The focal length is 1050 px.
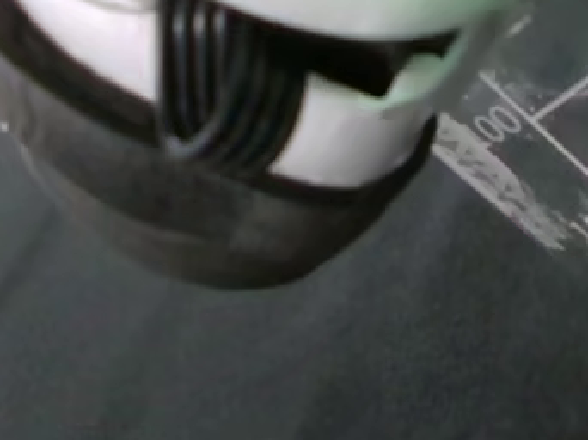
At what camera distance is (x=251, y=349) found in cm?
21.9

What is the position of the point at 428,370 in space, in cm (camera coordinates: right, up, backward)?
(2.2, -2.5, -17.0)

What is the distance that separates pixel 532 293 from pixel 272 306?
75 millimetres

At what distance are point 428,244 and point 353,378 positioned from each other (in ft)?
0.097

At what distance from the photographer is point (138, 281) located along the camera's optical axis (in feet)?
0.959

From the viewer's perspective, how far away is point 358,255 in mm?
211

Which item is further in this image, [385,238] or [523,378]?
[385,238]

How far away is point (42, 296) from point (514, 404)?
0.226m

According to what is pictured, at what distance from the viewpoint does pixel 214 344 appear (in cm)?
23.3

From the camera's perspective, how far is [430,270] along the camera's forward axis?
0.188m

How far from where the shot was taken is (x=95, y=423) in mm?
253

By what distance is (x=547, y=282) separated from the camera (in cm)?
16.2

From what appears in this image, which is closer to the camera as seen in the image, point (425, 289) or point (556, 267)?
point (556, 267)

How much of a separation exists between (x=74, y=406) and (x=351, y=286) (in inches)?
3.88

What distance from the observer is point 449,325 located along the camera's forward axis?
0.569 feet

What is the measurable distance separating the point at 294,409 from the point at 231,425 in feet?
0.064

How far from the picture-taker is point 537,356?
152 mm

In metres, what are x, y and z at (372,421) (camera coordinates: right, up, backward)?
(0.013, -0.034, -0.172)

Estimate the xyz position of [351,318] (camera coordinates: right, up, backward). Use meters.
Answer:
(0.011, -0.019, -0.198)

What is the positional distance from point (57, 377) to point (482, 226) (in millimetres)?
149
